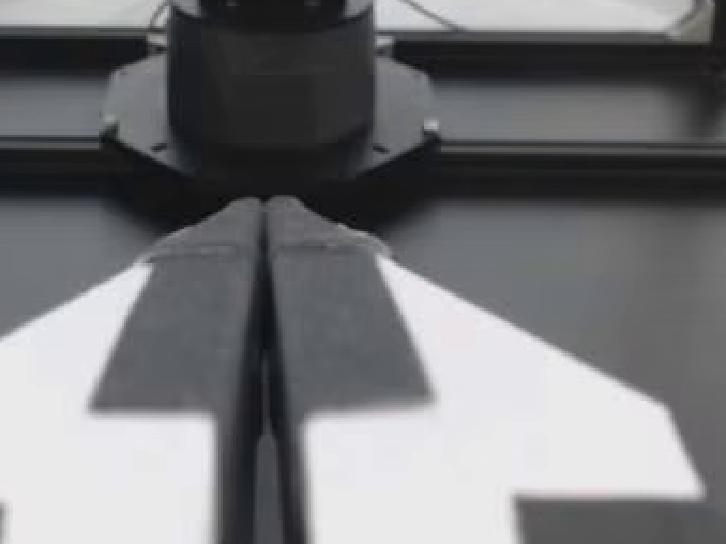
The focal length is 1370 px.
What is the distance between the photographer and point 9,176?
791 millimetres

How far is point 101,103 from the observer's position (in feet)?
2.869

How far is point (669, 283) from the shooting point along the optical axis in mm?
718

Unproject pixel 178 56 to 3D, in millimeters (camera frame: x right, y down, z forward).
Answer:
(-106, -124, 780)

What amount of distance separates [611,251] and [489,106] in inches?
7.16

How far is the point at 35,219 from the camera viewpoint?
752mm

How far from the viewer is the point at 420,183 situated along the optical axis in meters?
0.804

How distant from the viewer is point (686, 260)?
2.421 ft

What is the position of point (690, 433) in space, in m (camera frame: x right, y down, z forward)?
(0.143, 0.070, 0.615)

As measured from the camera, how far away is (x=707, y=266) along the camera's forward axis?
731mm

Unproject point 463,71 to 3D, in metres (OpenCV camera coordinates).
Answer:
(0.069, -0.137, 0.932)

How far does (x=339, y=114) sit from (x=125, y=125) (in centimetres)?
12.9

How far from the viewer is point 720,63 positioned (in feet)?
3.127

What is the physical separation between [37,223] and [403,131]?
22.1cm

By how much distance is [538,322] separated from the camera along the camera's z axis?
2.243ft

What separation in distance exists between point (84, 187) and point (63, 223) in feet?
0.136

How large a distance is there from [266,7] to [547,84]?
0.793 ft
